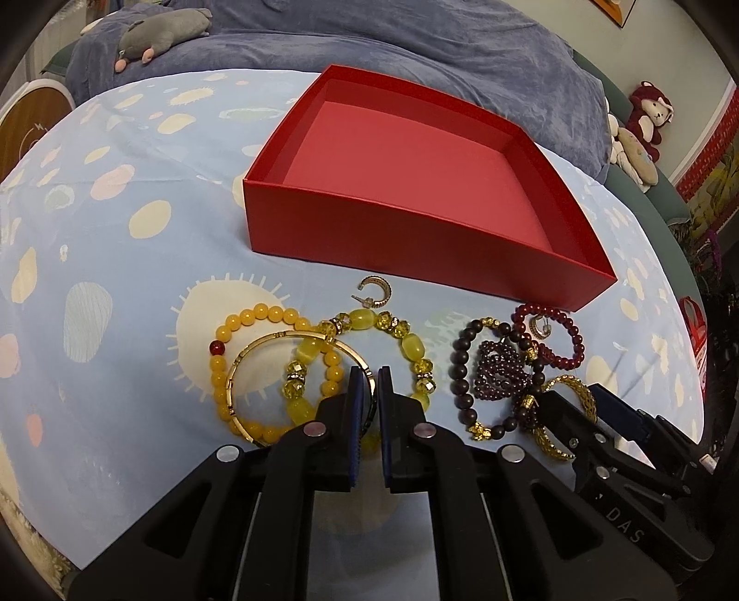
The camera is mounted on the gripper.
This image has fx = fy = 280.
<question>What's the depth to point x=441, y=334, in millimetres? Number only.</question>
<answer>150</answer>
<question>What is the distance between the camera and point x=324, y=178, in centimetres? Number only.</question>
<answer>18.9</answer>
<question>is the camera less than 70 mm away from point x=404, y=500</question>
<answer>nope</answer>
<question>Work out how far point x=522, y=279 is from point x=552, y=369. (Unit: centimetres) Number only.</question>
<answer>6.6</answer>
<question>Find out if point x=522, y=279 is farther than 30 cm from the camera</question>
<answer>nope</answer>
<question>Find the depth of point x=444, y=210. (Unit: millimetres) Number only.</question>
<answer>204</answer>
